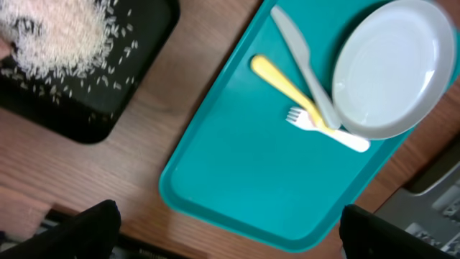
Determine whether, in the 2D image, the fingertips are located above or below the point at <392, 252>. above
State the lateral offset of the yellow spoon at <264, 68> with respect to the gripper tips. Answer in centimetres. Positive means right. 4.1
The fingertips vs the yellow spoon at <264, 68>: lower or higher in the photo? lower
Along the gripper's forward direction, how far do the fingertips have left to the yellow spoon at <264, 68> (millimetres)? 220
